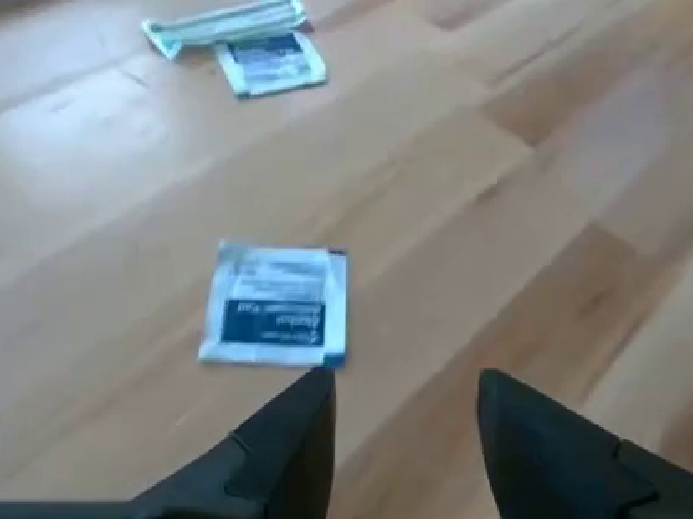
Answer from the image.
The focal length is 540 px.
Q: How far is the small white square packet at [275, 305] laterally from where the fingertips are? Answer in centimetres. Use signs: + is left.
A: 4.5
